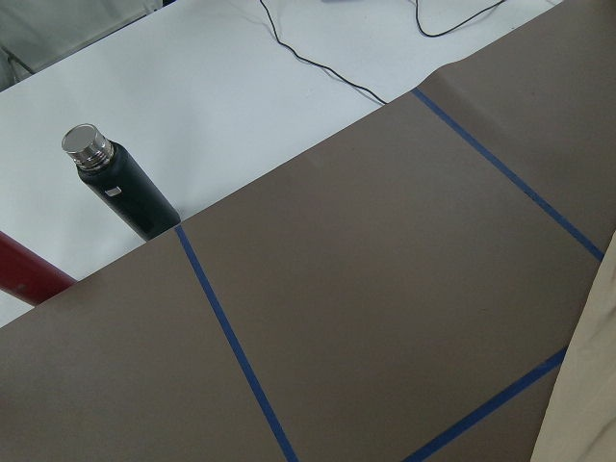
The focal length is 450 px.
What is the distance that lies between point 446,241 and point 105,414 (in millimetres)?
446

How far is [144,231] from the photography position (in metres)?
0.68

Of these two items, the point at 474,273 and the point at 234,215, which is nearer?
the point at 474,273

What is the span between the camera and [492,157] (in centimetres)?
58.8

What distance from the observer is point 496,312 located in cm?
49.0

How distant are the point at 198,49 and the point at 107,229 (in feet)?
1.50

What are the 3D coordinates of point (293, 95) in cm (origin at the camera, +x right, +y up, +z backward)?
(-2.9, 26.4, -85.7)

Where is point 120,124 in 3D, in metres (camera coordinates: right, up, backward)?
(-0.379, 0.220, -0.904)

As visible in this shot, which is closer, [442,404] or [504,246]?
[442,404]

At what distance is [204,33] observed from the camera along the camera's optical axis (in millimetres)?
1003

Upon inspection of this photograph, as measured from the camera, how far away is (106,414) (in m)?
0.51

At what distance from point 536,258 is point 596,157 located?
0.17 m

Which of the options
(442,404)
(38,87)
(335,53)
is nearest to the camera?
(442,404)

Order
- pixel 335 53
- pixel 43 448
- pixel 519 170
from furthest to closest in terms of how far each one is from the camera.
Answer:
pixel 335 53, pixel 519 170, pixel 43 448

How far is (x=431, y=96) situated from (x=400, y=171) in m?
0.14

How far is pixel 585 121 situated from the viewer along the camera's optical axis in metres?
0.59

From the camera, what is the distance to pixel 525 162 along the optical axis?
0.57 meters

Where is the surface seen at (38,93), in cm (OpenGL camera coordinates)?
(-60.8, 31.5, -100.3)

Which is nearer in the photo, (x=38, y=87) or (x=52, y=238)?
(x=52, y=238)

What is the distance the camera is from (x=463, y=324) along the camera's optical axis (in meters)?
0.49

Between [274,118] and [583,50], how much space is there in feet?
1.65

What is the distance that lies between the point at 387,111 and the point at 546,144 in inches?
8.55

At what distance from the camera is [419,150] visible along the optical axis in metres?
0.61
